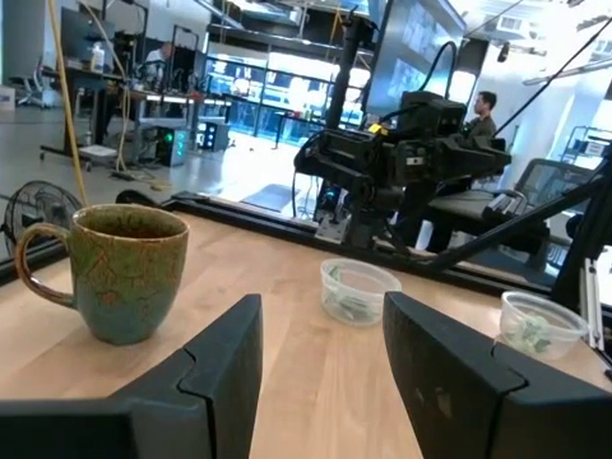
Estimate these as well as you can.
**Question:** Would you mind estimating how wide the mug @ (124, 240) is? Use a full sentence.
**Answer:** In reality, the mug @ (124, 240) is 146 mm wide.

